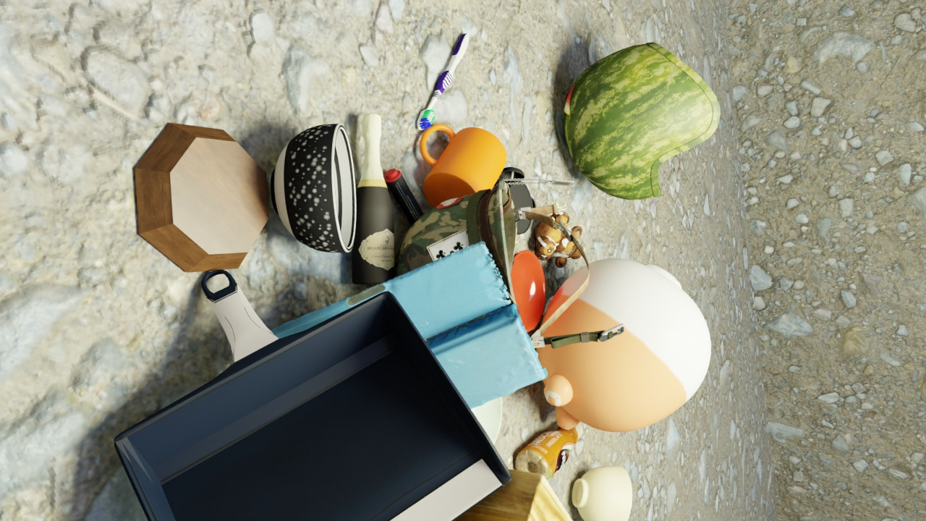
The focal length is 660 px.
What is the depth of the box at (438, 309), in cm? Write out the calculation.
Opposite edges: (276, 337), (487, 249)
Actual span ≈ 22.1 cm
Span in the image = √((487 − 276)² + (337 − 249)²) = 229 px
Depth = focal length × actual span / span in the image = 660 × 22.1 / 229 = 63.7 cm
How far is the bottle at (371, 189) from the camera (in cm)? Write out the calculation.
Opposite edges: (373, 113), (373, 285)
Actual span ≈ 18.6 cm
Span in the image = 285 − 113 = 172 px
Depth = focal length × actual span / span in the image = 660 × 18.6 / 172 = 71.4 cm
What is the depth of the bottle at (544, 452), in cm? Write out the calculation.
Opposite edges: (533, 472), (580, 425)
Actual span ≈ 10.6 cm
Span in the image = √((580 − 533)² + (472 − 425)²) = 66 px
Depth = focal length × actual span / span in the image = 660 × 10.6 / 66 = 106.0 cm
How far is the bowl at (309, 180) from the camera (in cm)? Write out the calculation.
Opposite edges: (322, 124), (322, 251)
Actual span ≈ 11.9 cm
Span in the image = 251 − 124 = 127 px
Depth = focal length × actual span / span in the image = 660 × 11.9 / 127 = 61.8 cm
